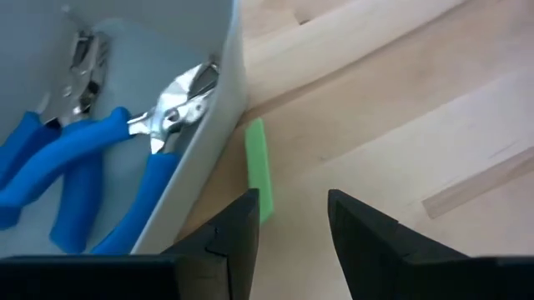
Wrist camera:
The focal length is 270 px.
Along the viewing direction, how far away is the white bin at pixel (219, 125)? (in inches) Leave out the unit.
5.5
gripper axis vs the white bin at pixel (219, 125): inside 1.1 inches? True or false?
False.
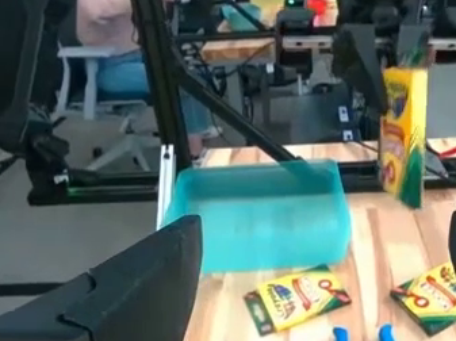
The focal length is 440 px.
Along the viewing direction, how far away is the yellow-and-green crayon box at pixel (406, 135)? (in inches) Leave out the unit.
13.1
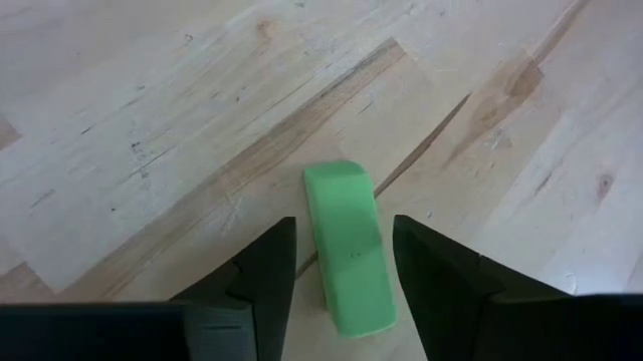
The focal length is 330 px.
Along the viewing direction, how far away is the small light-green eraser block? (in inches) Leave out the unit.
3.9
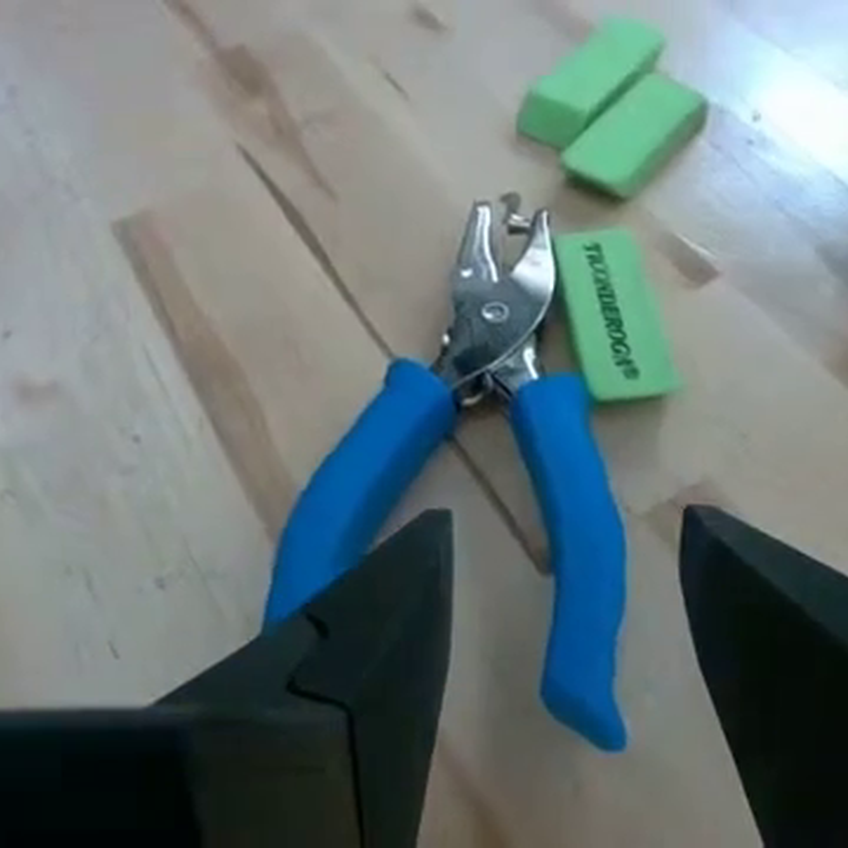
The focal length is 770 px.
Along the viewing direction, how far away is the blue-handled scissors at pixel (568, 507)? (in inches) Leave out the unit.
5.7
